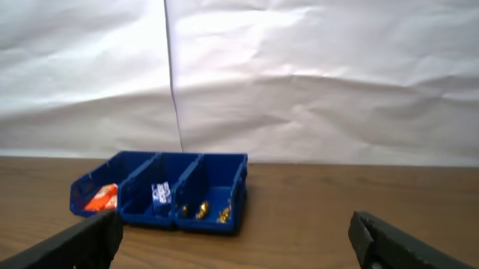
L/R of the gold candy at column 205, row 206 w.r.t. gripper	Left
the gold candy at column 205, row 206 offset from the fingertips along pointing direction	26.5 cm
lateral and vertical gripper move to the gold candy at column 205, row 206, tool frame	Left: 6.6 cm and down: 25.7 cm
